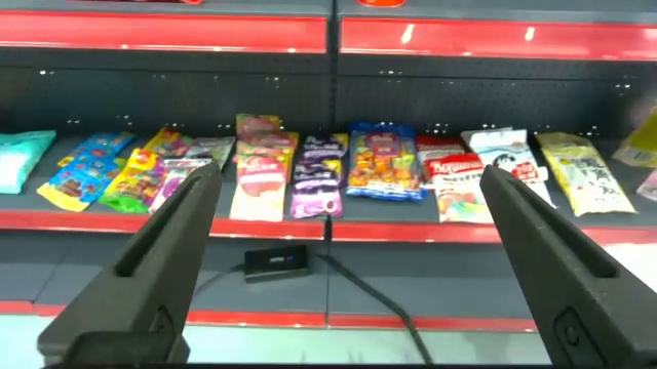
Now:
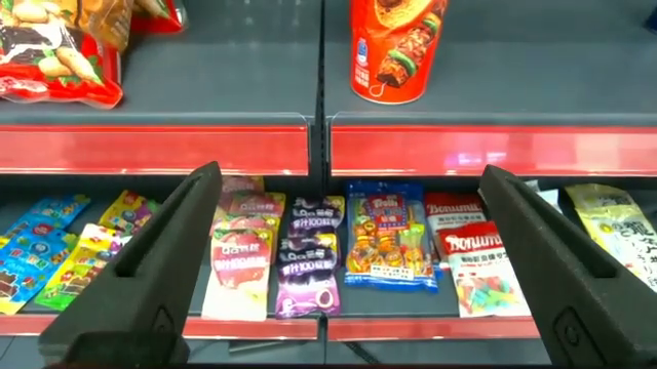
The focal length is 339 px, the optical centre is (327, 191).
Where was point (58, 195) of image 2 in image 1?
[107, 130]
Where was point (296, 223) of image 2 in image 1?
[307, 154]
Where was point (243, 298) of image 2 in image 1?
[264, 204]
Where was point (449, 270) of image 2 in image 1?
[433, 189]
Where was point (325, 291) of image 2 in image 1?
[331, 200]
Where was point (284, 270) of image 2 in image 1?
[297, 185]
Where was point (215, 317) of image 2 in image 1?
[240, 218]
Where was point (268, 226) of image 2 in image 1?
[284, 153]
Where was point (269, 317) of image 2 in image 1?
[285, 219]
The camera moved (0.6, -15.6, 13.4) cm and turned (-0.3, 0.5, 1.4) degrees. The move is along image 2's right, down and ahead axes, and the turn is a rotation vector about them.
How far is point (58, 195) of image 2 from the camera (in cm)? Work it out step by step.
Match in image 1: (107, 130)
Lens distortion: small
Without the rotation = (107, 130) rotated by (0.3, -0.5, -1.4) degrees = (101, 133)
Shift in y = 133 - 195 = -62 px
Pixels from centre = 133 - 191 = -58 px
Depth = (focal length * move down - pixels from centre * move ahead) / shift = (339 * (-15.6) - (-58) * 13.4) / (-62) = (-5288.4 - (-777.2)) / (-62) = -4511.2 / (-62) = 72.8 cm
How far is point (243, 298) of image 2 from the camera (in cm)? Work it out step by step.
Match in image 1: (264, 204)
Lens distortion: small
Without the rotation = (264, 204) rotated by (0.3, -0.5, -1.4) degrees = (261, 204)
Shift in y = 204 - 298 = -94 px
Pixels from centre = 204 - 191 = 13 px
Depth = (focal length * move down - pixels from centre * move ahead) / shift = (339 * (-15.6) - 13 * 13.4) / (-94) = (-5288.4 - 174.2) / (-94) = -5462.6 / (-94) = 58.1 cm
